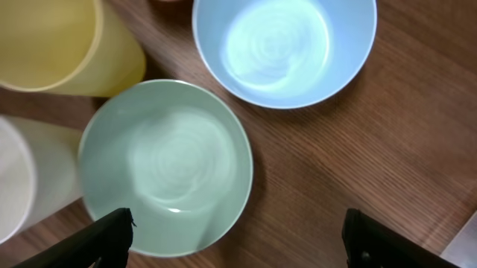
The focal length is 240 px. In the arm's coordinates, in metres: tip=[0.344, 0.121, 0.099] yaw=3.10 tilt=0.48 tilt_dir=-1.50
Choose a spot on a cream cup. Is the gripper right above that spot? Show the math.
Cream cup: pixel (26, 182)
Where the gripper would land: (244, 183)
Gap right in the image ≈ -0.114 m
Gap up in the image ≈ 0.008 m
Image right, in the arm's axes = (cos(yaw), sin(yaw)) = (cos(3.10), sin(3.10)) = (-0.999, 0.042)
Image up, in the arm's axes = (-sin(yaw), cos(yaw)) = (-0.042, -0.999)
Move = gap right * image right + gap up * image up = -0.114 * (-0.999, 0.042) + 0.008 * (-0.042, -0.999) = (0.114, -0.013) m
Target = tip + move = (0.344, 0.121) + (0.114, -0.013) = (0.458, 0.108) m
Distance to move = sqrt(0.114^2 + (-0.013)^2) = 0.115 m
Lined up (within 0.02 m)? 0.115 >= 0.02, so no
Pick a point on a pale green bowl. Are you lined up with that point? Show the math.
Pale green bowl: pixel (168, 167)
Where the gripper would land: (244, 183)
Gap right in the image ≈ -0.067 m
Gap up in the image ≈ 0.007 m
Image right, in the arm's axes = (cos(yaw), sin(yaw)) = (cos(3.10), sin(3.10)) = (-0.999, 0.042)
Image up, in the arm's axes = (-sin(yaw), cos(yaw)) = (-0.042, -0.999)
Move = gap right * image right + gap up * image up = -0.067 * (-0.999, 0.042) + 0.007 * (-0.042, -0.999) = (0.067, -0.010) m
Target = tip + move = (0.344, 0.121) + (0.067, -0.010) = (0.411, 0.111) m
Distance to move = sqrt(0.067^2 + (-0.010)^2) = 0.068 m
Lined up (within 0.02 m)? 0.068 >= 0.02, so no
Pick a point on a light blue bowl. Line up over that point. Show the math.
Light blue bowl: pixel (282, 48)
Where the gripper would land: (244, 183)
Gap right in the image ≈ 0.030 m
Gap up in the image ≈ 0.109 m
Image right, in the arm's axes = (cos(yaw), sin(yaw)) = (cos(3.10), sin(3.10)) = (-0.999, 0.042)
Image up, in the arm's axes = (-sin(yaw), cos(yaw)) = (-0.042, -0.999)
Move = gap right * image right + gap up * image up = 0.030 * (-0.999, 0.042) + 0.109 * (-0.042, -0.999) = (-0.035, -0.108) m
Target = tip + move = (0.344, 0.121) + (-0.035, -0.108) = (0.309, 0.013) m
Distance to move = sqrt((-0.035)^2 + (-0.108)^2) = 0.114 m
Lined up before moving (within 0.02 m)? 0.114 >= 0.02, so no
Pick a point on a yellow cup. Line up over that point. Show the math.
Yellow cup: pixel (51, 45)
Where the gripper would land: (244, 183)
Gap right in the image ≈ -0.144 m
Gap up in the image ≈ 0.102 m
Image right, in the arm's axes = (cos(yaw), sin(yaw)) = (cos(3.10), sin(3.10)) = (-0.999, 0.042)
Image up, in the arm's axes = (-sin(yaw), cos(yaw)) = (-0.042, -0.999)
Move = gap right * image right + gap up * image up = -0.144 * (-0.999, 0.042) + 0.102 * (-0.042, -0.999) = (0.140, -0.108) m
Target = tip + move = (0.344, 0.121) + (0.140, -0.108) = (0.484, 0.013) m
Distance to move = sqrt(0.140^2 + (-0.108)^2) = 0.177 m
Lined up before moving (within 0.02 m)? 0.177 >= 0.02, so no
